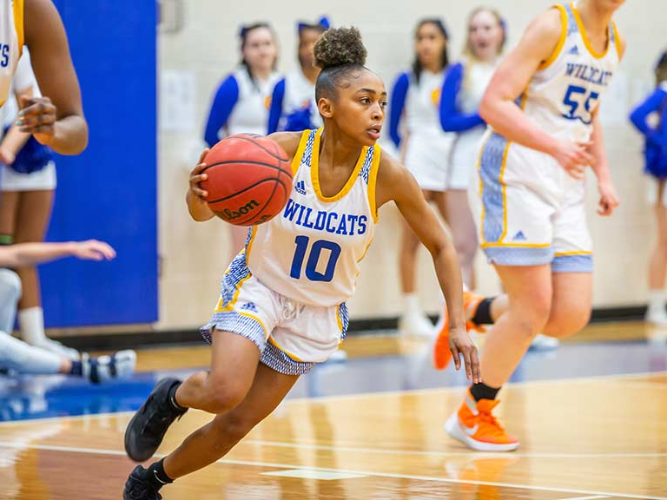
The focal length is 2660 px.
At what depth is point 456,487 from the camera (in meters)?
8.52

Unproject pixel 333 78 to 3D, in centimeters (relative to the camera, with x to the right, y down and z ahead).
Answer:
(0, -51, 791)

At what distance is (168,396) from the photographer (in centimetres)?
765

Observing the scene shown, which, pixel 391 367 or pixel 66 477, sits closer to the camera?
pixel 66 477

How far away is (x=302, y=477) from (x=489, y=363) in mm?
1533

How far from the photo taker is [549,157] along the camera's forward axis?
10189mm

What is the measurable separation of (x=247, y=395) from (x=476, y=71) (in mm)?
11306

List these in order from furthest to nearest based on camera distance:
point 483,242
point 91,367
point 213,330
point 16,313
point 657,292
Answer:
point 657,292
point 16,313
point 91,367
point 483,242
point 213,330

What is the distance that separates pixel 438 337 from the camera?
12.3m

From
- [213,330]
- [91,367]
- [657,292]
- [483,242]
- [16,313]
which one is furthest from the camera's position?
[657,292]

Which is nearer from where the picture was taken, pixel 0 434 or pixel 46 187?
pixel 0 434

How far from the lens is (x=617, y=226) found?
22.5m

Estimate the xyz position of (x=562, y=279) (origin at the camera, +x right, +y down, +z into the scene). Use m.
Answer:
(0.87, 0.11, 10.15)

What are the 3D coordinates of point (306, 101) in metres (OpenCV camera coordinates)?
(-0.17, -0.92, 16.31)

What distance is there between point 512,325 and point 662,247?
11.6 m

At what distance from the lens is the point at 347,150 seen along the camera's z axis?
795cm

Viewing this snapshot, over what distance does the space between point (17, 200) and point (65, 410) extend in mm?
3278

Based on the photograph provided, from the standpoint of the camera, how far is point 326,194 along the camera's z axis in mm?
7824

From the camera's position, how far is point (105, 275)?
57.0 feet

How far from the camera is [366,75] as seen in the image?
7.88 m

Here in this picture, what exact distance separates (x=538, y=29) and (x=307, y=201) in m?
2.52

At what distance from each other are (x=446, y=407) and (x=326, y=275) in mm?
4733

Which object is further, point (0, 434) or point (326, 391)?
point (326, 391)
